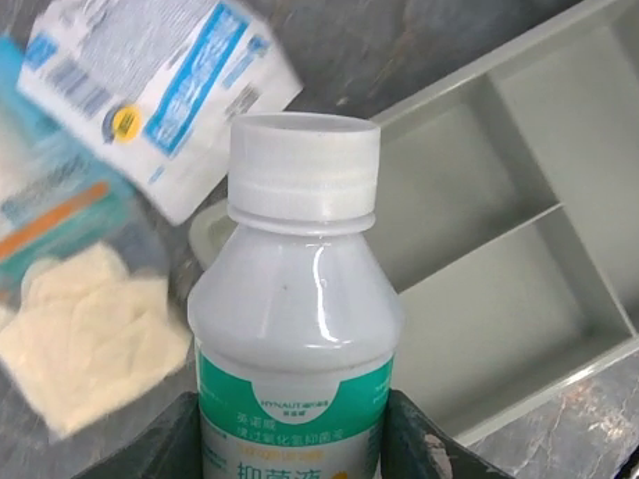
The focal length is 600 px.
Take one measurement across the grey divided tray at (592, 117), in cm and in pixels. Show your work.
Real size ≈ 14.2 cm
Opposite edges: (467, 65), (627, 355)
Apparent size = √((627 − 467)² + (355 − 65)²) = 331 px
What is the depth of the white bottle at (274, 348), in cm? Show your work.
Real size ≈ 4.0 cm
Opposite edges: (197, 348), (393, 348)
Apparent size = 393 − 197 = 196 px
Distance = focal length × real size / apparent size = 600 × 4.0 / 196 = 12.2 cm
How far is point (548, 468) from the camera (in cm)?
29.3
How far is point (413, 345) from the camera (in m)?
0.290
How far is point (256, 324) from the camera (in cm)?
11.4
